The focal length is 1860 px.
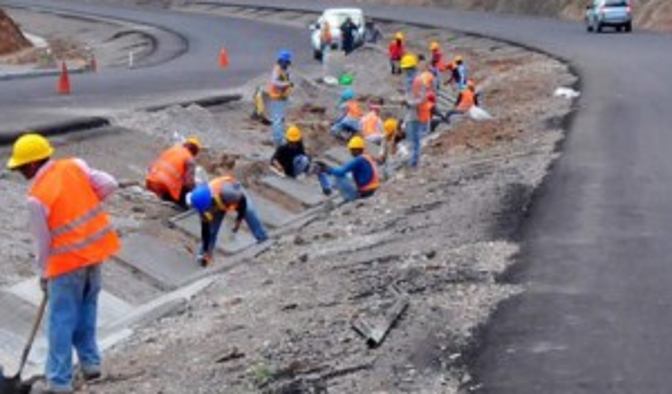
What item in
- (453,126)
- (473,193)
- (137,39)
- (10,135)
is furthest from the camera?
(137,39)

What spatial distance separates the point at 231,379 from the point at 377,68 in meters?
39.1

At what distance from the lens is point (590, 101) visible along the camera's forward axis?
35143 mm

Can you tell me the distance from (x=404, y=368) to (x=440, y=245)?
20.2 feet

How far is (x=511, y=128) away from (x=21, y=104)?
8.83 m

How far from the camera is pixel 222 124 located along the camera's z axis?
33.9m

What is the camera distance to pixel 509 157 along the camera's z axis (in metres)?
26.5

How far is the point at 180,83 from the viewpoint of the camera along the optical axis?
133 ft

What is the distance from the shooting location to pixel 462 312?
43.0 feet

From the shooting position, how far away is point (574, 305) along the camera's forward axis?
13.4 meters

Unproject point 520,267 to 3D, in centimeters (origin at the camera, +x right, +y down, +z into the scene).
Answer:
(151, 58, 1542)

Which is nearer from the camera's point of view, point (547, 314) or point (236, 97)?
point (547, 314)

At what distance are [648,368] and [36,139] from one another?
4.13 metres

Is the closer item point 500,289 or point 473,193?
point 500,289

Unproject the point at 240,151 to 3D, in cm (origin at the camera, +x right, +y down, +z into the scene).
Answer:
(-163, -79, 3182)

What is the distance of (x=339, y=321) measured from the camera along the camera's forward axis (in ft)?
44.5

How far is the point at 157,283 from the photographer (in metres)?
20.1

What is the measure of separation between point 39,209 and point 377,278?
4354mm

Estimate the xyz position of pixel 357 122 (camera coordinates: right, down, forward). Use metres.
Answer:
(0.37, -1.32, 32.74)

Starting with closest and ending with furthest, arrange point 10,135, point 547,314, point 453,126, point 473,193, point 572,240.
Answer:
point 547,314 < point 572,240 < point 473,193 < point 10,135 < point 453,126

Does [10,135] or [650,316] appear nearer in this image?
[650,316]

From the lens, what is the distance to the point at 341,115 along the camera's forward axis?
3626cm

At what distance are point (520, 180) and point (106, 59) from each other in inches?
1521
